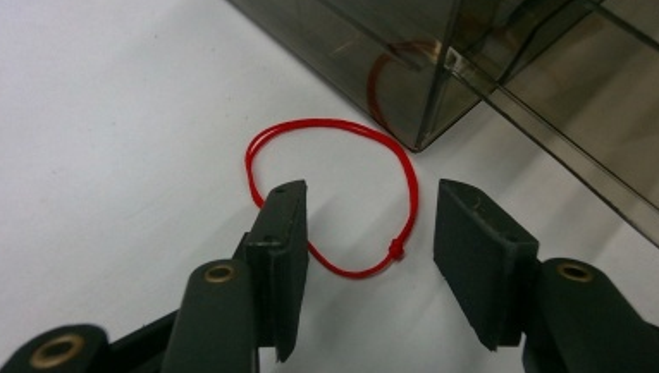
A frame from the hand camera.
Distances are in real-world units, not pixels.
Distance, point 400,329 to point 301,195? Roughly 4.6 centimetres in a straight line.
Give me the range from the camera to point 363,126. Its depth is about 13.1 centimetres.
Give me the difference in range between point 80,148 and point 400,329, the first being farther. 3.3 centimetres, approximately.
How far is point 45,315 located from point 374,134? Looks like 11.1 centimetres.
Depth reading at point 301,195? About 8.9 centimetres from the camera.
